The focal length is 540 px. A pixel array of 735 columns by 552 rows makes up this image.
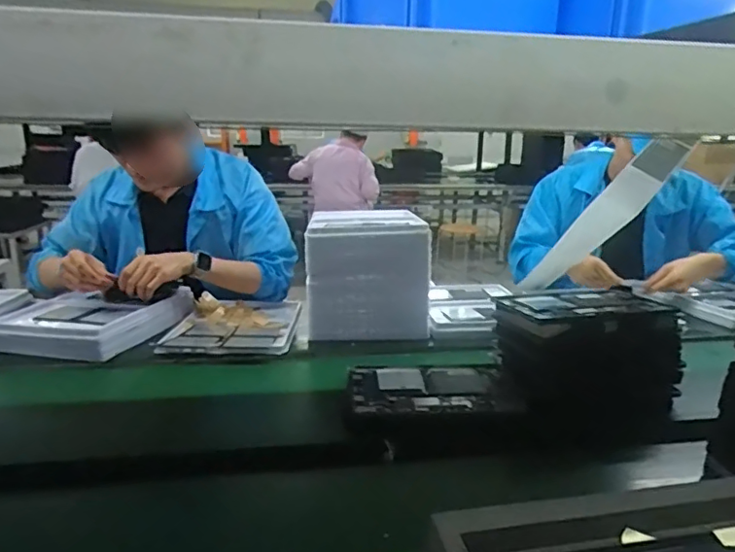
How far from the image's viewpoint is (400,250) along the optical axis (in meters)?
1.04

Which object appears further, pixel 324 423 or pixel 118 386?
pixel 118 386

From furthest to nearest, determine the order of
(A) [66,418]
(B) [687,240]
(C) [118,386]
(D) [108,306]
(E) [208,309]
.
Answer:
(B) [687,240]
(E) [208,309]
(D) [108,306]
(C) [118,386]
(A) [66,418]

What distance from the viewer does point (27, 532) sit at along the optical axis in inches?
24.57

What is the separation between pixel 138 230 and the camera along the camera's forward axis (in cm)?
126.1

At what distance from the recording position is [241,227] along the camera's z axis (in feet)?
4.19

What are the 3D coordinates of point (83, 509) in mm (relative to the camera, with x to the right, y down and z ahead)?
(-337, 277, 645)

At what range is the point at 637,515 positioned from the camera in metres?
0.42

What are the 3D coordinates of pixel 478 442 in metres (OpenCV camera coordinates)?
(0.151, 0.226, 0.736)

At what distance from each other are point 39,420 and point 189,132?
691 millimetres

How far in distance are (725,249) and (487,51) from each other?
4.175 feet

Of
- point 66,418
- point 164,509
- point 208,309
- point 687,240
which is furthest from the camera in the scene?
point 687,240

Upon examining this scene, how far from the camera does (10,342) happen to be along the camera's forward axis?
0.96m

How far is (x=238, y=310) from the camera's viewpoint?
1.15 m

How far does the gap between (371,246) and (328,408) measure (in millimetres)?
337

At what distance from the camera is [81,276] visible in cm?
101.7

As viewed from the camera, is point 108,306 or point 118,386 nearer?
point 118,386

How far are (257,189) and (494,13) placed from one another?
0.76 meters

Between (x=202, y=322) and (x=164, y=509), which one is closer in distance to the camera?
(x=164, y=509)

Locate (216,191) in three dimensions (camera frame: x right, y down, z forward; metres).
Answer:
(-0.354, -0.197, 1.273)

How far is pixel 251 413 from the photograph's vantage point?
0.82m

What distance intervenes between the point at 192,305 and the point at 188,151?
359mm

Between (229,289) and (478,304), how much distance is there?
565mm
